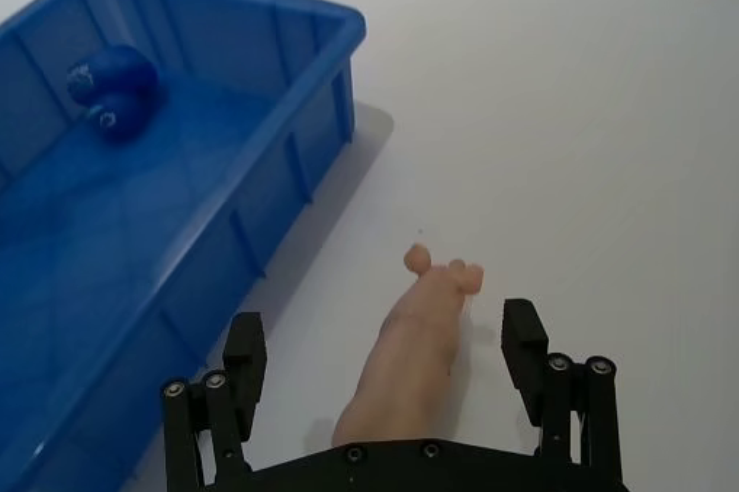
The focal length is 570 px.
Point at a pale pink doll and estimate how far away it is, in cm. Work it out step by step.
Pixel: (411, 341)
Edge pixels: (374, 343), (452, 371)
Span in pixels = sqrt((452 - 374)**2 + (371 - 343)**2) = 83 px
True span ~ 2.8 cm
Depth = focal length * true span / span in pixels = 570 * 2.8 / 83 = 19.2 cm
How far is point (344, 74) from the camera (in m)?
0.281
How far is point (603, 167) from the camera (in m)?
0.300
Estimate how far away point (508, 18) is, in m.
0.393
